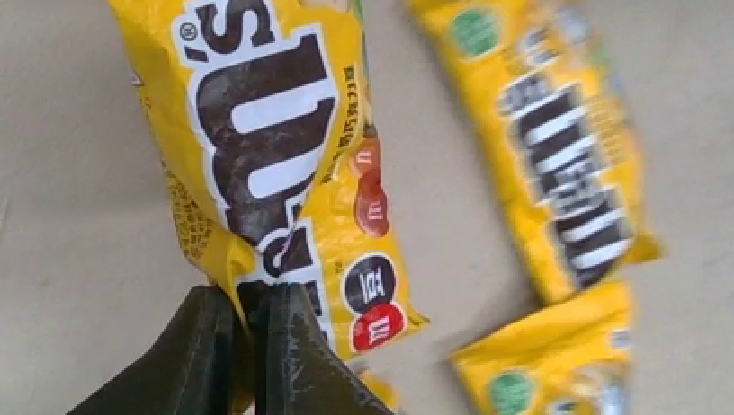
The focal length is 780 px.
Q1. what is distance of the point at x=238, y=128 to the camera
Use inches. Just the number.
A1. 5.1

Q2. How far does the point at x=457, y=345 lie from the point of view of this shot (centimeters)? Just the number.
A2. 27.5

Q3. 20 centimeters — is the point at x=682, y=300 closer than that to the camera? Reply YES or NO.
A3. NO

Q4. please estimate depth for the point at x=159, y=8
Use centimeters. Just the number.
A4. 11.9

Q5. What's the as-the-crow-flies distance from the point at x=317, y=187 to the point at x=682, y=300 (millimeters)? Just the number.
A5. 233

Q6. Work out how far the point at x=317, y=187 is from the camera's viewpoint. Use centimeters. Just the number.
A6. 14.5

